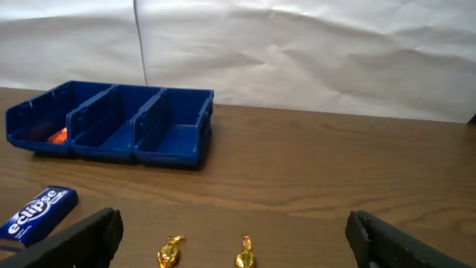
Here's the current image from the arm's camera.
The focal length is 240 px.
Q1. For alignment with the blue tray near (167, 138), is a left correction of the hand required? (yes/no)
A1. Yes.

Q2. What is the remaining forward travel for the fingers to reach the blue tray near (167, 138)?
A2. 12.9in more.

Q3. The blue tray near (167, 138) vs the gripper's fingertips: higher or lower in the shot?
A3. The blue tray near (167, 138) is higher in the shot.

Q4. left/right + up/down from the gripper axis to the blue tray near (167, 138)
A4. Go 5.4in left and 5.8in down.

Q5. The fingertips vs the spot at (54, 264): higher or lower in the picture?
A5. In the picture, the fingertips appear higher than the spot at (54, 264).

